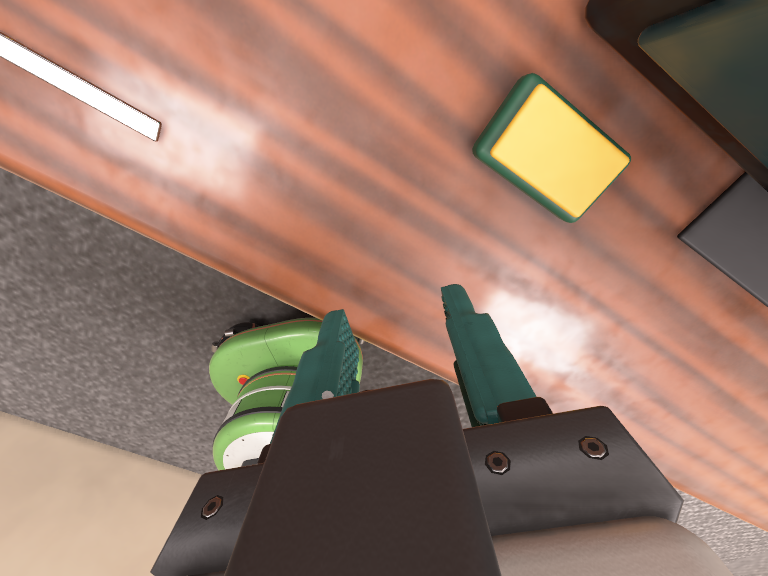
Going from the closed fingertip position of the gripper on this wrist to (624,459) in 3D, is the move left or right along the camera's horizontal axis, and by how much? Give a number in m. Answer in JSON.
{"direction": "right", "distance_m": 0.036}

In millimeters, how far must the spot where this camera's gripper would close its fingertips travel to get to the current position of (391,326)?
211

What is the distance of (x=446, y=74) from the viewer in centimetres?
25.2

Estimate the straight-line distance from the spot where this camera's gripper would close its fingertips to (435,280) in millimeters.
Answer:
189

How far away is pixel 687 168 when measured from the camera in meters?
0.285

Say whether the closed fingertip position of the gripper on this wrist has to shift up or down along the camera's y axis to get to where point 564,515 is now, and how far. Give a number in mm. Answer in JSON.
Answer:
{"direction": "down", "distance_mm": 20}

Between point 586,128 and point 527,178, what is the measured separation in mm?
53

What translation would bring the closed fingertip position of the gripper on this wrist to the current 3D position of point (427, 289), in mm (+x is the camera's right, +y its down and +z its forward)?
(41, -15, 186)

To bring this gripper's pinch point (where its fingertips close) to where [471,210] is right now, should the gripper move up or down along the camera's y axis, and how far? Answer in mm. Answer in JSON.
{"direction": "up", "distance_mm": 93}

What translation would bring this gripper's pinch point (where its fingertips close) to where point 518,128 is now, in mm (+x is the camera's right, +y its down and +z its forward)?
(97, -140, 83)

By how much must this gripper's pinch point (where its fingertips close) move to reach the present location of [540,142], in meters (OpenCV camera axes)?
(0.117, -0.132, 0.087)

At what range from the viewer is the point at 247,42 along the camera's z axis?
24.3 cm

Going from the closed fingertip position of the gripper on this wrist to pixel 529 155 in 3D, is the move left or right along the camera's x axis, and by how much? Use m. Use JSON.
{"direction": "right", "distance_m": 0.110}

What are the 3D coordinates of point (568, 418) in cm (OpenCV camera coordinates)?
(3.8, 2.7, 6.4)

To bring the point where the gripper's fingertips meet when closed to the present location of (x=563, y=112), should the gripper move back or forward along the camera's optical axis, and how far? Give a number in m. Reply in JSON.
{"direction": "forward", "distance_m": 0.078}

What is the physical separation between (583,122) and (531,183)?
0.054m

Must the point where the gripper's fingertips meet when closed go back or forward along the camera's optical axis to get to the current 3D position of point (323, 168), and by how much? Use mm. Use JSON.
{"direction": "forward", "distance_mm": 128}

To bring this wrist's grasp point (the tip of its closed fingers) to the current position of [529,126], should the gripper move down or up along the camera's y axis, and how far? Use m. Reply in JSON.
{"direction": "up", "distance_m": 0.142}

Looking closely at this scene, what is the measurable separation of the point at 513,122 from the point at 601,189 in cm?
9.7

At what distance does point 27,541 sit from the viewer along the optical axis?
49.46 inches
